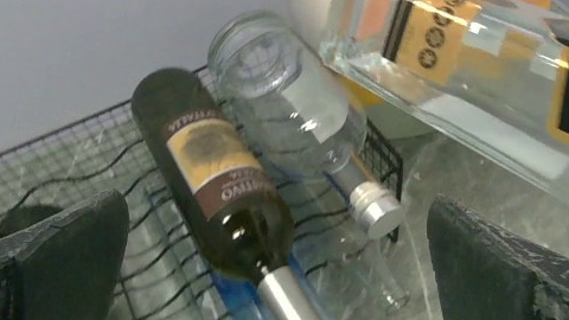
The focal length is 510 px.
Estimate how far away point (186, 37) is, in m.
0.634
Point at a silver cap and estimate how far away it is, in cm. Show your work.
Position in the image: (377, 210)
Opposite edges: (359, 186), (391, 230)
Apparent size = √((391 - 359)² + (230 - 186)²) = 54 px
Actual size ≈ 3.9 cm
Depth = focal length · actual size / apparent size = 510 · 3.9 / 54 = 36.8 cm
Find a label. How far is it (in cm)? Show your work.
Position in the image: (212, 157)
Opposite edges: (184, 177), (244, 145)
Apparent size = √((244 - 184)² + (177 - 145)²) = 68 px
Actual size ≈ 5.3 cm
Depth = focal length · actual size / apparent size = 510 · 5.3 / 68 = 39.8 cm
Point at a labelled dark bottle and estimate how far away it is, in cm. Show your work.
Position in the image: (234, 208)
Opposite edges: (199, 248), (279, 197)
Apparent size = √((279 - 199)² + (248 - 197)²) = 95 px
Actual size ≈ 7.0 cm
Depth = focal length · actual size / apparent size = 510 · 7.0 / 95 = 37.6 cm
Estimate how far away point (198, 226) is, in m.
0.380
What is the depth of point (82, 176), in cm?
61.8
